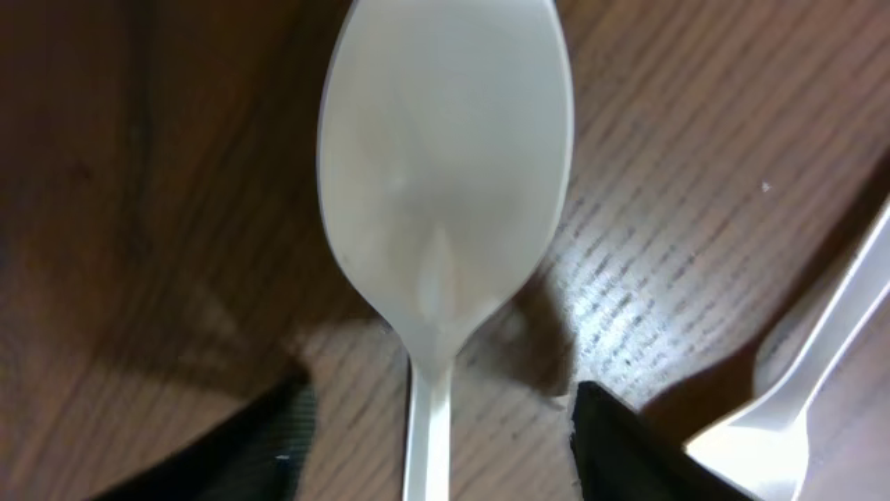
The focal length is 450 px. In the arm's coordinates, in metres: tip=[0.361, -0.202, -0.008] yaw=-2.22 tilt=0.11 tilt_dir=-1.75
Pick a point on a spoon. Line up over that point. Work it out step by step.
Spoon: at (447, 125)
Spot straight below the gripper: (438, 401)
Offset right in the image: about 0.002 m
Offset up in the image: about 0.058 m
Image right, in the arm's axes = (cos(yaw), sin(yaw)) = (cos(-2.22), sin(-2.22)) = (-0.605, -0.797)
Image up, in the arm's axes = (-sin(yaw), cos(yaw)) = (0.797, -0.605)
Move = offset right * image right + offset up * image up = 0.002 * (-0.605, -0.797) + 0.058 * (0.797, -0.605) = (0.045, -0.037) m
Target = tip + move = (0.361, -0.202) + (0.045, -0.037) = (0.406, -0.239) m
Distance to move = sqrt(0.045^2 + (-0.037)^2) = 0.058 m
Lined up already (within 0.02 m)? 0.058 >= 0.02, so no
